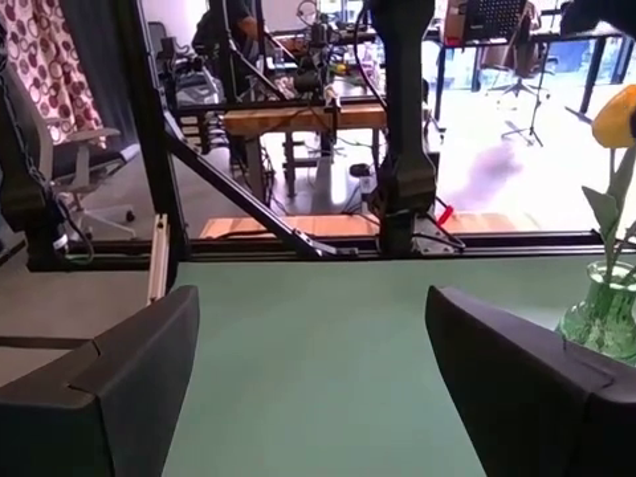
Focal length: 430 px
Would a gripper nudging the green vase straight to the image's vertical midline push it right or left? left
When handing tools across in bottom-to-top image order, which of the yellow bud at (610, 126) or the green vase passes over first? the green vase
